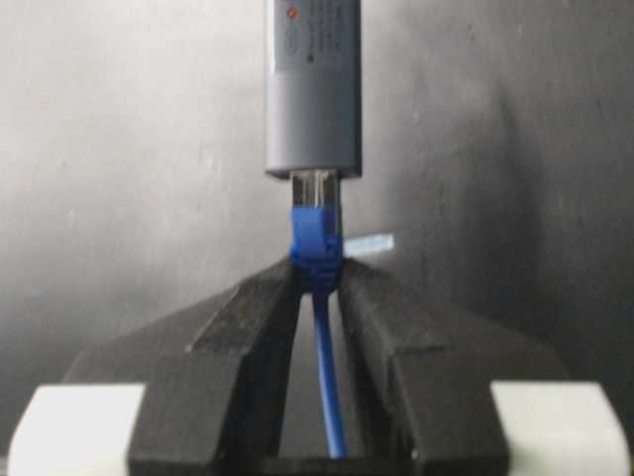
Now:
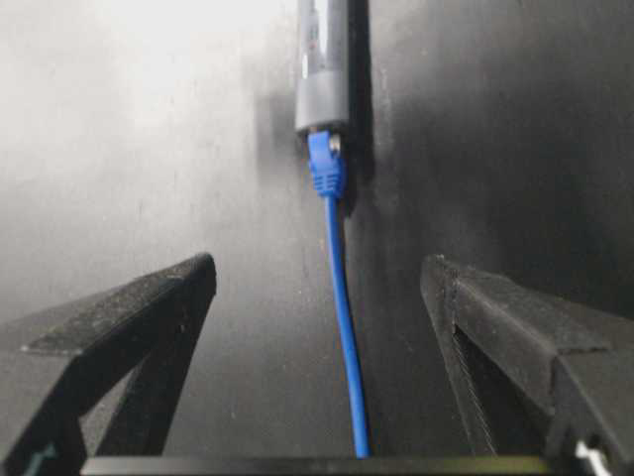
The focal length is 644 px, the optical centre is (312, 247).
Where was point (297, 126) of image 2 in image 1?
moved
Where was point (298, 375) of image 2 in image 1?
out of view
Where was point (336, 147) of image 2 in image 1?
moved
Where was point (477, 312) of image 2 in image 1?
on the gripper
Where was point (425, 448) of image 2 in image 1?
out of view
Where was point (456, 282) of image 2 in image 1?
on the gripper
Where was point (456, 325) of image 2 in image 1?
on the gripper
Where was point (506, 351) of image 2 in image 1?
on the gripper
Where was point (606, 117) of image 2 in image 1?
out of view
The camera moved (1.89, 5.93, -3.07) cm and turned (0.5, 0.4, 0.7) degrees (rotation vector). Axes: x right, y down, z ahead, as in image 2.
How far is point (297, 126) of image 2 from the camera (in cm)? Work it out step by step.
In image 1: it moved, so can't triangulate
Depth ≈ 26.0 cm
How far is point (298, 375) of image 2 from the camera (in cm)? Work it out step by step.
In image 1: out of view, so can't triangulate
Depth ≈ 23.2 cm
